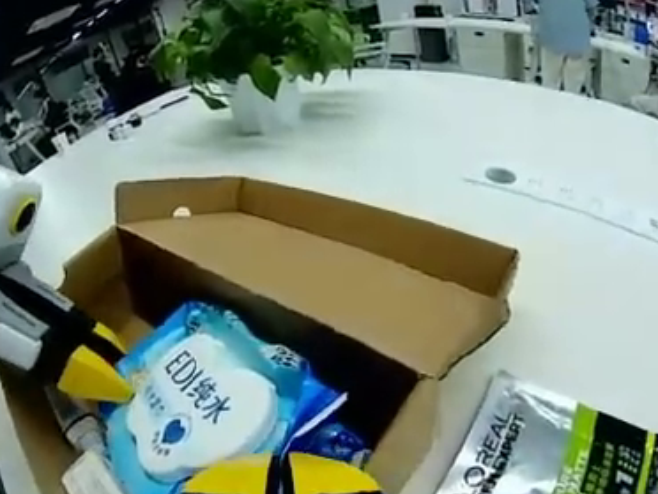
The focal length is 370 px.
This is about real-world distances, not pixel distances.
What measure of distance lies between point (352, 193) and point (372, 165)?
0.08 metres

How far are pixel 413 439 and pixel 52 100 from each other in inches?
248.18

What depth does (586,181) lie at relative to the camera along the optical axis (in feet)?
1.32

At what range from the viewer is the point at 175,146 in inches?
30.00

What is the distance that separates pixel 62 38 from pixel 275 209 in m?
6.66

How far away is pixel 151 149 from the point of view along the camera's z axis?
0.80m

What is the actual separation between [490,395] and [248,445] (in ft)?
0.53

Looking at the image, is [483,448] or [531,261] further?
[531,261]

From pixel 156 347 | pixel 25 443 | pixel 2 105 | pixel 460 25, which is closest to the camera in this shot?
pixel 25 443

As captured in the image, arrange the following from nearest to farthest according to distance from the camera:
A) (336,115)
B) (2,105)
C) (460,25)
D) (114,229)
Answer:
(114,229), (336,115), (460,25), (2,105)

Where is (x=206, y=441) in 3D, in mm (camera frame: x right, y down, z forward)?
(-50, 81, 134)

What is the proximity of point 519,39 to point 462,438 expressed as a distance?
3378 mm

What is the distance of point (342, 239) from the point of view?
0.34 meters

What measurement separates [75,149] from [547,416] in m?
1.56

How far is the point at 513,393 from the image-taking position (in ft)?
0.69

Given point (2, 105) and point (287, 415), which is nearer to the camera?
point (287, 415)

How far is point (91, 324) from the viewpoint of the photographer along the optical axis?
0.714 feet

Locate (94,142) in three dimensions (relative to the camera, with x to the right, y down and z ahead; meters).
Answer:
(-0.842, -0.415, 1.145)

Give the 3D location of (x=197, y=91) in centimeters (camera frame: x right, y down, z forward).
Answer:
(-27.4, -34.8, 73.0)

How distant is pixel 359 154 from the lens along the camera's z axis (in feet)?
1.75

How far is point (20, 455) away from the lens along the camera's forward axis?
0.20 metres

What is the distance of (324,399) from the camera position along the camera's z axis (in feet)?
0.42

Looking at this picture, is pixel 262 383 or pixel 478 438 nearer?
pixel 262 383
